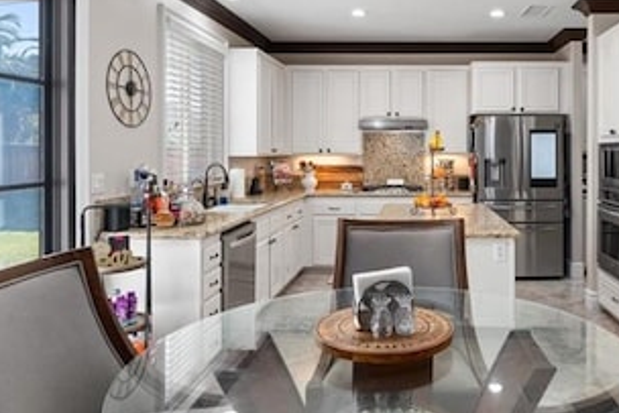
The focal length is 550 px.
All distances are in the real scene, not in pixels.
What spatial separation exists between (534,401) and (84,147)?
268 centimetres

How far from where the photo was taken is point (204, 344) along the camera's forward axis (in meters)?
1.92

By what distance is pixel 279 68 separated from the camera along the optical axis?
6.16m

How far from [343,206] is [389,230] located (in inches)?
145

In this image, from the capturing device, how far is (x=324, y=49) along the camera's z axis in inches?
251

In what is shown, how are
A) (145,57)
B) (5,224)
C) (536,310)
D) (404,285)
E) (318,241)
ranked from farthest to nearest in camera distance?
1. (318,241)
2. (145,57)
3. (5,224)
4. (536,310)
5. (404,285)

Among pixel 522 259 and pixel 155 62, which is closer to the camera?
pixel 155 62

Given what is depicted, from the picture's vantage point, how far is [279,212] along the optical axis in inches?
200

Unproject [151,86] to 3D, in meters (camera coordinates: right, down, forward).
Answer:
(-1.00, -0.82, 3.88)

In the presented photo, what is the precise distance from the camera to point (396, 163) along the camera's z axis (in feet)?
21.6

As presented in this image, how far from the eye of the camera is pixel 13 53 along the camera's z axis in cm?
295

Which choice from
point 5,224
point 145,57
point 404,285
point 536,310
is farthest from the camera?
point 145,57

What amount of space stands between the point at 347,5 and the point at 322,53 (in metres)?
1.78

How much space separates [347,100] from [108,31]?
334 centimetres

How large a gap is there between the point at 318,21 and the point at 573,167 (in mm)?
3039

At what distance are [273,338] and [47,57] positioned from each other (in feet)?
7.04

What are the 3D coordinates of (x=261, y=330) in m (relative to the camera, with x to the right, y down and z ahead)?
(-0.14, 0.42, 1.99)

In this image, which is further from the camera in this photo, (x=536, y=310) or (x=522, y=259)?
(x=522, y=259)

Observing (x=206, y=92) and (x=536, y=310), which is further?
(x=206, y=92)

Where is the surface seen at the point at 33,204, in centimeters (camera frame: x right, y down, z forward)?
(-136, -3, 314)

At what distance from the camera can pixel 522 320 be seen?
1.91m

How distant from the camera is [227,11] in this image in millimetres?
5062

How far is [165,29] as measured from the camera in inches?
158
